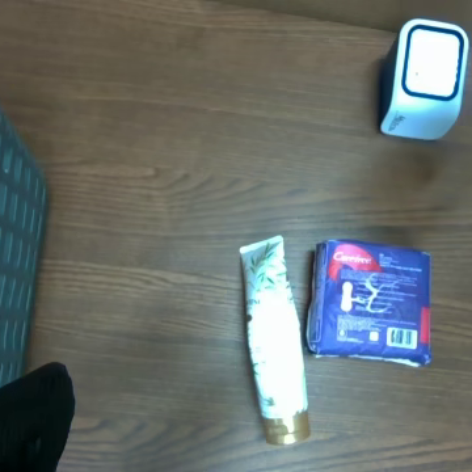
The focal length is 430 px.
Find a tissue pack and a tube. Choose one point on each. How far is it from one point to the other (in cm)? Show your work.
Tissue pack: pixel (370, 303), depth ≈ 45.3 cm
Tube: pixel (274, 334), depth ≈ 43.9 cm
Offset across the image ≈ 10.6 cm
Depth offset = 45.3 − 43.9 = 1.4 cm
Total distance = √(offset across the image² + depth offset²) = √(10.6² + 1.4²) = 10.7 cm
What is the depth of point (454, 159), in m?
0.577
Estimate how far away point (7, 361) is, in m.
0.384
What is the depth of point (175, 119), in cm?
52.9
